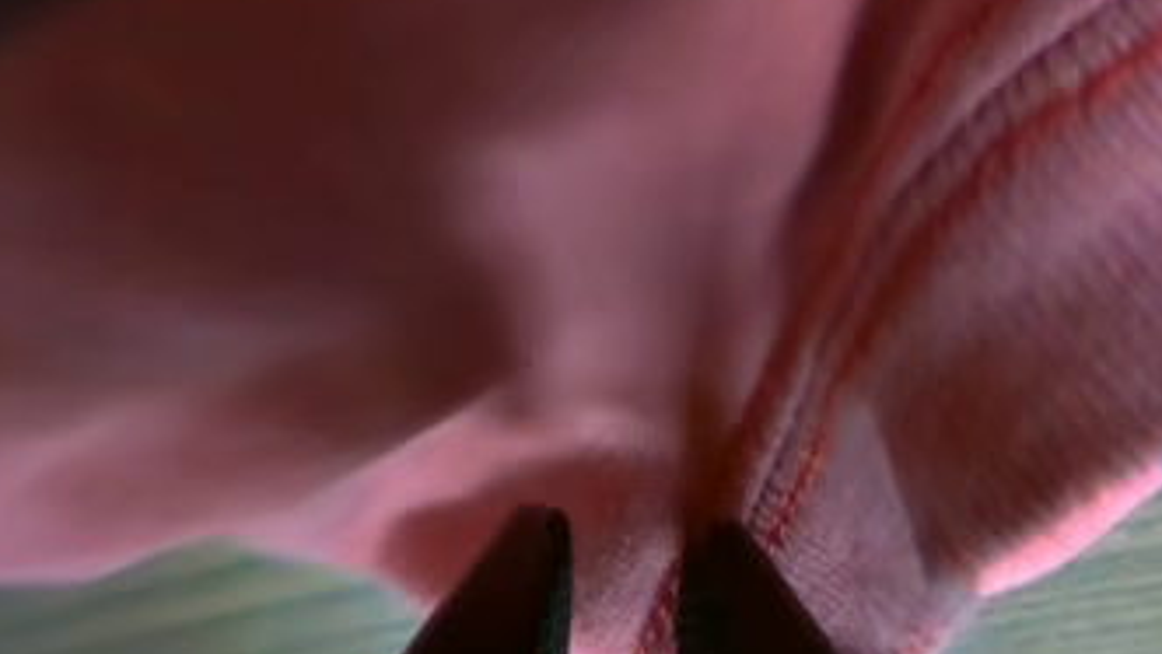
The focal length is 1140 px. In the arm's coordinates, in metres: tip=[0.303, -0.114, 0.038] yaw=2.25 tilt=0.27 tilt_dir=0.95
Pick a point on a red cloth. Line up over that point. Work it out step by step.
Red cloth: pixel (407, 29)
Spot straight below the gripper: (598, 171)
Gap right in the picture ≈ -0.019 m
Gap up in the picture ≈ 0.021 m
Picture right, in the arm's axes = (cos(yaw), sin(yaw)) = (cos(2.25), sin(2.25)) = (-0.628, 0.778)
Picture up, in the arm's axes = (-sin(yaw), cos(yaw)) = (-0.778, -0.628)
Move = gap right * picture right + gap up * picture up = -0.019 * (-0.628, 0.778) + 0.021 * (-0.778, -0.628) = (-0.004, -0.028) m
Target = tip + move = (0.303, -0.114) + (-0.004, -0.028) = (0.299, -0.142) m
Distance to move = sqrt((-0.004)^2 + (-0.028)^2) = 0.028 m
Lined up before the move (within 0.02 m)? 0.028 >= 0.02, so no
